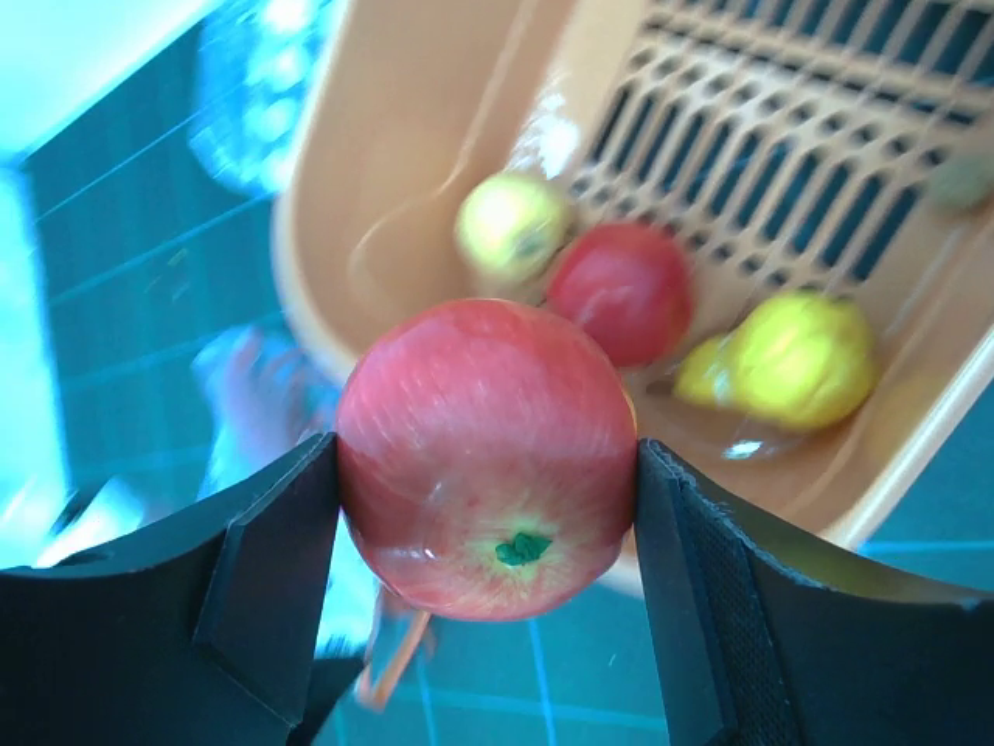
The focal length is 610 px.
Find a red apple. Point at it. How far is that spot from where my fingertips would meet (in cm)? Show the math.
Where the fingertips would meet: pixel (487, 446), depth ≈ 14.9 cm
Red apple: pixel (488, 439), depth ≈ 12.0 cm
Forward = object depth - fingertip depth = 12.0 - 14.9 = -2.9 cm
Right of the fingertips ≈ 0.1 cm
Down from the fingertips ≈ -0.5 cm
Total distance = sqrt(forward^2 + right^2 + down^2) = sqrt((-2.9)^2 + 0.1^2 + (-0.5)^2) = 2.9 cm
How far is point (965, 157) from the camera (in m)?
0.265
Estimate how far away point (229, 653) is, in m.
0.078
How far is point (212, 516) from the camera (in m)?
0.088
